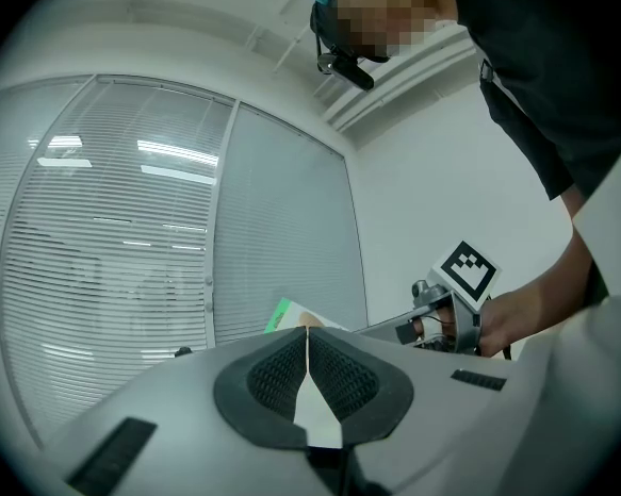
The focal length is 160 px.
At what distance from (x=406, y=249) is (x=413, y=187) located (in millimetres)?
534

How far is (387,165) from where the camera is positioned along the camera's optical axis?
1392 mm

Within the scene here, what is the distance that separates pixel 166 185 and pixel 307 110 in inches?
61.07

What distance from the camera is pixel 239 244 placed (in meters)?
0.706

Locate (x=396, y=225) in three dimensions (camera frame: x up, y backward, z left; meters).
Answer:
(0.195, -1.251, -0.721)

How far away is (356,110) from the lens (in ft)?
4.472

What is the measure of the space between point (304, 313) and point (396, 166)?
1624 millimetres

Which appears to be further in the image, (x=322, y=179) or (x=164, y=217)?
(x=322, y=179)

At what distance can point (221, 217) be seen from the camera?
675mm

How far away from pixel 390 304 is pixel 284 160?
1.333 meters

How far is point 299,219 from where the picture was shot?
0.977m

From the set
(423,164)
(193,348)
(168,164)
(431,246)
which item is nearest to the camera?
(193,348)

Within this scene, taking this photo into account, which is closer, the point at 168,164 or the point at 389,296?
the point at 168,164

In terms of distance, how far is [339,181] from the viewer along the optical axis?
1.379 m

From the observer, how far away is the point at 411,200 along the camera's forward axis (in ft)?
3.900

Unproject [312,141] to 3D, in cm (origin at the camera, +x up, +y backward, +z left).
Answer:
(94.8, -127.6, -2.2)

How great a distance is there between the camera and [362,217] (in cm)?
146.5

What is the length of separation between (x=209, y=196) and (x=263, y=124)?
2.397 ft

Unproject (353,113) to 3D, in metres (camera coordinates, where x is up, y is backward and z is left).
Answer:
(1.433, -1.398, -0.455)

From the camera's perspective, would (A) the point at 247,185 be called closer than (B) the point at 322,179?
Yes

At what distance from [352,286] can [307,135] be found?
132.2cm

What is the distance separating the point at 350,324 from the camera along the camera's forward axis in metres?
1.073

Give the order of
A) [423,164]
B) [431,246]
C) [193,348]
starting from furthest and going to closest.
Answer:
[423,164] → [431,246] → [193,348]
